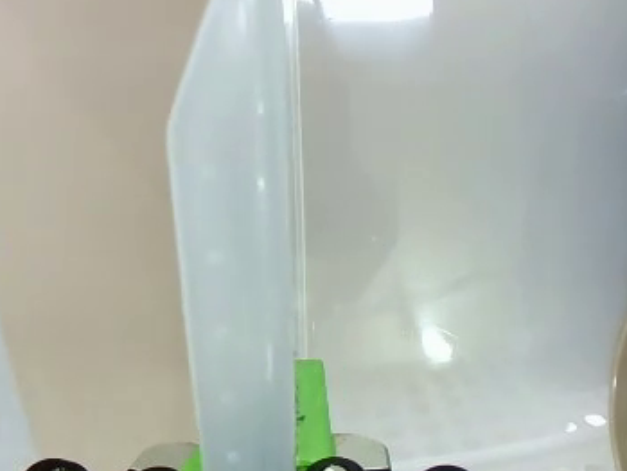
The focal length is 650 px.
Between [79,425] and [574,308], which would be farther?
[79,425]

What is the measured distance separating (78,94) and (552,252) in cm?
18.6

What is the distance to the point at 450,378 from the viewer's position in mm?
217

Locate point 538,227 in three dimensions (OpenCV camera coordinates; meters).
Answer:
(0.072, -0.002, 0.200)

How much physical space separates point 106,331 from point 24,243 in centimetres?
5.5

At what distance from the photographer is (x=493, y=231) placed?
0.651ft

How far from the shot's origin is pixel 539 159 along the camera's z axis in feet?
0.628

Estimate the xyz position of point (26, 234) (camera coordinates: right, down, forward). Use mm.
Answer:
(-127, 0, 270)

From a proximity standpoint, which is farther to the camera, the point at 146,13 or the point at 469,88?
the point at 146,13

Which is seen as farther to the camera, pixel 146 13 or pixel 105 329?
pixel 105 329

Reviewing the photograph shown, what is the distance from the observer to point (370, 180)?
189mm

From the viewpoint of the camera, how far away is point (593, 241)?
0.666 ft

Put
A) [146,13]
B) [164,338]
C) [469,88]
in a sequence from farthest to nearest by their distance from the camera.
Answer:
1. [164,338]
2. [146,13]
3. [469,88]

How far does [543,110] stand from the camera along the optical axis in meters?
0.186

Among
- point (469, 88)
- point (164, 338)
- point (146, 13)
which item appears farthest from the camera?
point (164, 338)

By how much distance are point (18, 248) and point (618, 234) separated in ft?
0.806

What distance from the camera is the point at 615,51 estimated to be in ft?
0.593

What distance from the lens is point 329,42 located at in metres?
0.173

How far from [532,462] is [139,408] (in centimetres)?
18.2

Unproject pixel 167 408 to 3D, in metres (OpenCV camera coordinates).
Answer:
(-0.068, 0.083, 0.298)

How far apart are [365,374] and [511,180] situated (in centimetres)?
7.8

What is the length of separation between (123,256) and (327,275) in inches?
4.38

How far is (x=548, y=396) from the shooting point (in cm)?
22.5
